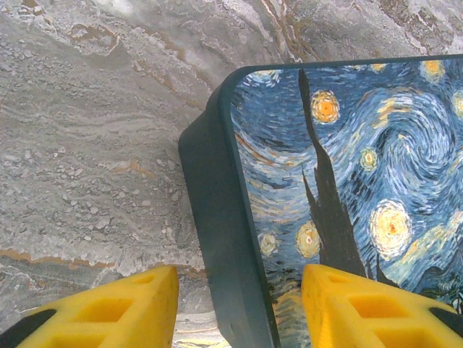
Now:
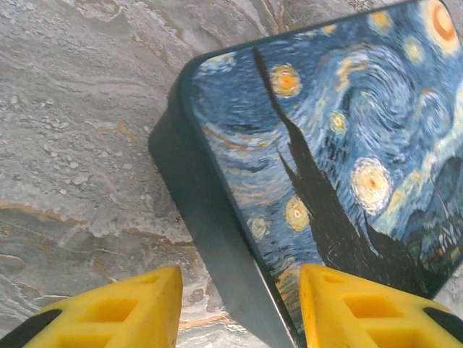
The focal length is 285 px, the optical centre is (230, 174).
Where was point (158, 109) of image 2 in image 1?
[168, 139]
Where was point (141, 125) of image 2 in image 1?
[154, 158]
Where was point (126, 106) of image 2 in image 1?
[137, 141]
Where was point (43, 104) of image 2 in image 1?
[55, 154]
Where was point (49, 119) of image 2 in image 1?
[64, 168]
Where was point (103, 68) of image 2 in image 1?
[109, 106]
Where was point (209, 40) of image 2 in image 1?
[212, 57]
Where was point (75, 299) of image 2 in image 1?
on the gripper
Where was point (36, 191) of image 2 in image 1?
[62, 242]
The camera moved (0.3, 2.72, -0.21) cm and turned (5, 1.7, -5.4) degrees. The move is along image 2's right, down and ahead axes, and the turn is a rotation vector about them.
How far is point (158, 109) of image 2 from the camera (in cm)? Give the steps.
Same point in image 1: (168, 139)
Lens distortion: small
Corrected for the turn = (168, 139) rotated by (-5, -1.7, 5.4) degrees = (162, 158)
Shift in y = 158 − 109 = 49 px
Pixels from centre = 158 − 174 = -16 px
Depth = (focal length × move down − pixels from centre × move ahead) / shift = (285 × 2.72 − (-16) × (-0.21)) / 49 = (775.2 − 3.36) / 49 = 771.84 / 49 = 15.8 cm
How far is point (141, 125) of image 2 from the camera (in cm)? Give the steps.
Same point in image 1: (154, 158)
Lens distortion: small
Corrected for the turn = (154, 158) rotated by (-5, -1.7, 5.4) degrees = (146, 175)
Shift in y = 175 − 125 = 50 px
Pixels from centre = 175 − 174 = 1 px
Depth = (focal length × move down − pixels from centre × move ahead) / shift = (285 × 2.72 − 1 × (-0.21)) / 50 = (775.2 − (-0.21)) / 50 = 775.41 / 50 = 15.5 cm
